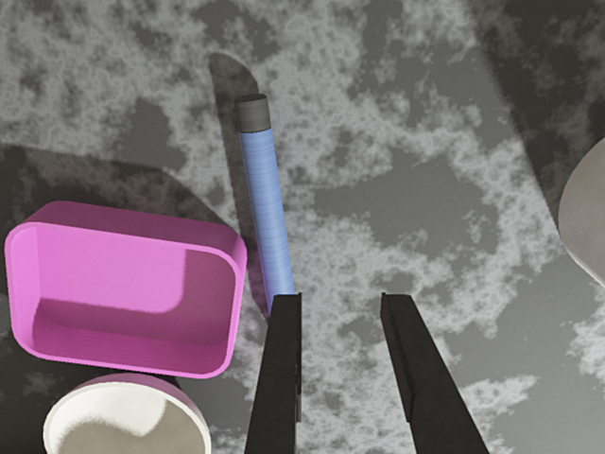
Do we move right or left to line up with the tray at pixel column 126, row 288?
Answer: left
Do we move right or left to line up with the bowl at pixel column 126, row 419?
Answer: left
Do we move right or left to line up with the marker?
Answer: left
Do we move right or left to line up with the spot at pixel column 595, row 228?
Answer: right
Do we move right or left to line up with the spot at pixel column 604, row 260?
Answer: right
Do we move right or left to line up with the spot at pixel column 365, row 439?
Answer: right
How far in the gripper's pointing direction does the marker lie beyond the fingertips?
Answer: 0.096 meters
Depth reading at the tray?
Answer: 0.251 meters
